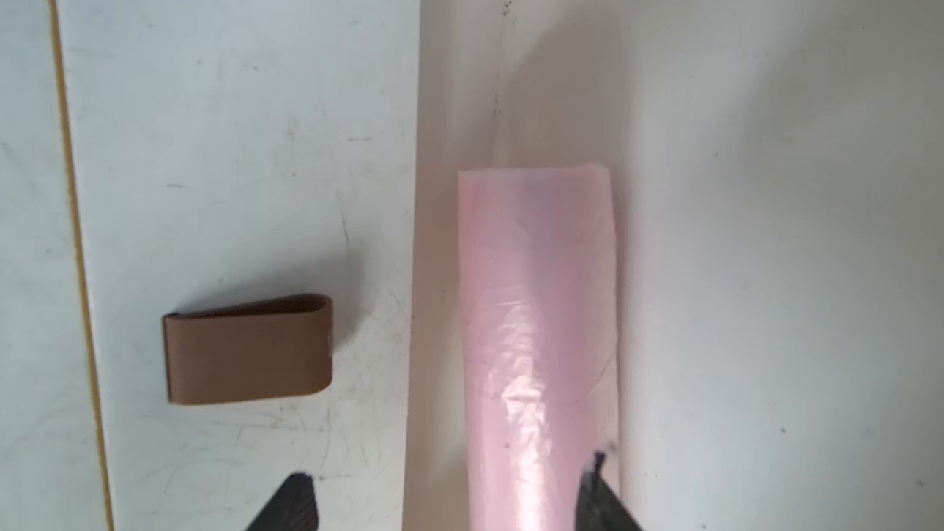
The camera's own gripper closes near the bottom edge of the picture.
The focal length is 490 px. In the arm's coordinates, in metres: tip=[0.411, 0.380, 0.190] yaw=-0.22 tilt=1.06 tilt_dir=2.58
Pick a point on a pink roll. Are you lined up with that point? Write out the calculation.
Pink roll: pixel (536, 216)
Where the gripper would land, going straight down: (719, 385)
Offset right in the image ≈ -0.035 m
Offset up in the image ≈ 0.045 m
Image right, in the arm's axes = (cos(yaw), sin(yaw)) = (cos(-0.22), sin(-0.22)) = (0.976, -0.218)
Image up, in the arm's axes = (-sin(yaw), cos(yaw)) = (0.218, 0.976)
Move = offset right * image right + offset up * image up = -0.035 * (0.976, -0.218) + 0.045 * (0.218, 0.976) = (-0.024, 0.052) m
Goal = tip + move = (0.411, 0.380) + (-0.024, 0.052) = (0.387, 0.432) m
Length of the move = sqrt((-0.024)^2 + 0.052^2) = 0.057 m
Lined up (within 0.02 m)? 0.057 >= 0.02, so no
